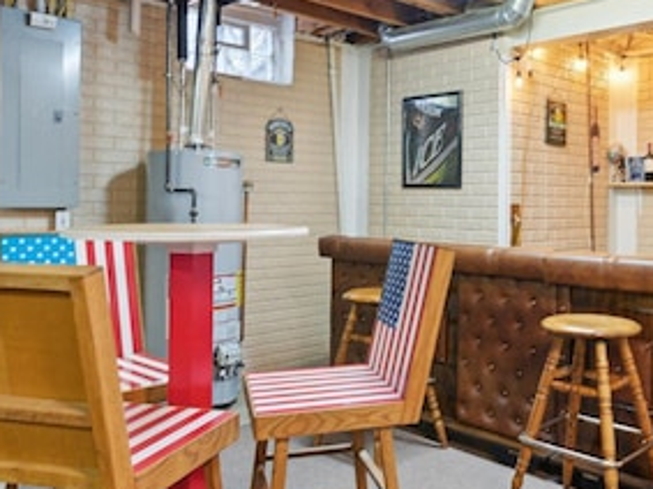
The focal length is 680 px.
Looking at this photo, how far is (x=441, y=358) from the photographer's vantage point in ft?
12.1

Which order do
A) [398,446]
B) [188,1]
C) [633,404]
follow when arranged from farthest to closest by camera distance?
[188,1], [398,446], [633,404]

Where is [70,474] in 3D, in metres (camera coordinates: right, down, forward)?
(-0.48, 0.44, 1.46)

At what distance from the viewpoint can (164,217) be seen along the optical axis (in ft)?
14.1

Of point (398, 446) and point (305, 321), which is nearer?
point (398, 446)

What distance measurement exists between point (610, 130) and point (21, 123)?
14.7 ft

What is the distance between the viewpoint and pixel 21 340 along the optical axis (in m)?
1.42

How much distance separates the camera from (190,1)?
4435mm

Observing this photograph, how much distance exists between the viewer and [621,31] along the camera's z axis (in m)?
4.04

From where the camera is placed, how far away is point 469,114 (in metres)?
4.92

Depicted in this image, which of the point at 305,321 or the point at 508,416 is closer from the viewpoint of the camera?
the point at 508,416

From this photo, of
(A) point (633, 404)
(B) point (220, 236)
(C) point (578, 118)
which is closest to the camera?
(B) point (220, 236)

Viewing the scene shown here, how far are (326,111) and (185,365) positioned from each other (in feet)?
12.9

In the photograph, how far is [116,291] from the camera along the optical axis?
2.44 metres

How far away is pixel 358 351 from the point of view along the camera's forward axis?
409 cm

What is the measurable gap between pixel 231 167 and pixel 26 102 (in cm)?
118

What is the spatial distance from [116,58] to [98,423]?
3662 millimetres

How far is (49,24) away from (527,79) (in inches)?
123

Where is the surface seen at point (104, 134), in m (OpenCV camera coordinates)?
(-1.38, -0.72, 4.54)

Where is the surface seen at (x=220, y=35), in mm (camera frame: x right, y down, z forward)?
(-684, -1400, 4568)

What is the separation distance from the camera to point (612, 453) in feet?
8.15

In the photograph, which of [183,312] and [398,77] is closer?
[183,312]

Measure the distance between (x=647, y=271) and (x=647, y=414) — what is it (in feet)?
1.87
